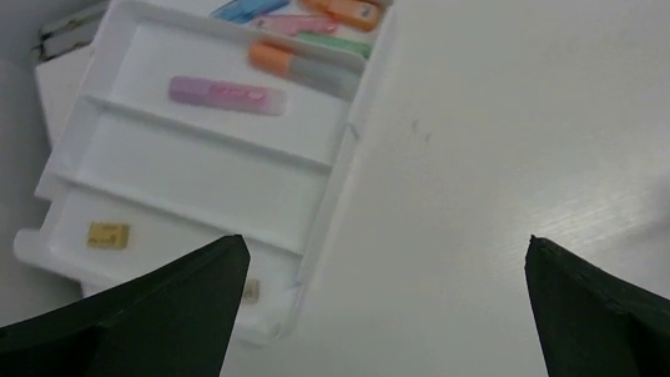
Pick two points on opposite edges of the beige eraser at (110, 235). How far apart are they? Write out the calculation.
True size ≈ 3.9 cm
Endpoints: (88, 234), (128, 236)
Apparent size = √((128 − 88)² + (236 − 234)²) = 40 px
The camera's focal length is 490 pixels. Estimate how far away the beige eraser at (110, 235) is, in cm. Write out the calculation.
Distance = focal length × true size ÷ apparent size = 490 × 3.9 ÷ 40 = 47.8 cm
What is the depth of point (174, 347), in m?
0.104
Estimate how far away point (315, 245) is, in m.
0.428
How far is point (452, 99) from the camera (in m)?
0.462
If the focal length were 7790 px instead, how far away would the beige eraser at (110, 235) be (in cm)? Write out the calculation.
Distance = focal length × true size ÷ apparent size = 7790 × 3.9 ÷ 40 = 759.5 cm
